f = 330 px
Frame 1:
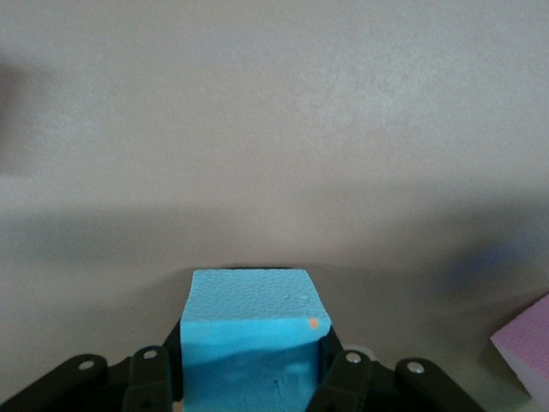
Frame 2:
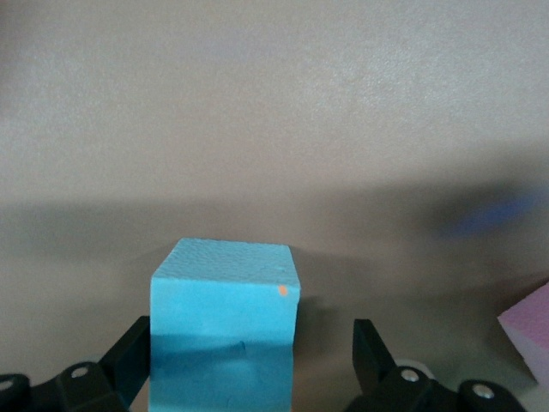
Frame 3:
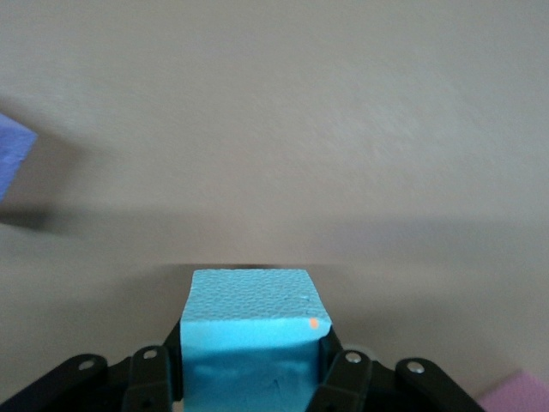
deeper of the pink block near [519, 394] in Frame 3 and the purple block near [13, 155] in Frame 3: The pink block.
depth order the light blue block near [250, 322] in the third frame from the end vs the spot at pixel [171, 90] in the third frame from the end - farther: The spot at pixel [171, 90] in the third frame from the end.
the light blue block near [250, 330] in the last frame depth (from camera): 124 mm.
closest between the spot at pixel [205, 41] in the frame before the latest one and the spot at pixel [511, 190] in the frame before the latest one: The spot at pixel [205, 41] in the frame before the latest one.
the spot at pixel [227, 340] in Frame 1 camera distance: 124 mm.
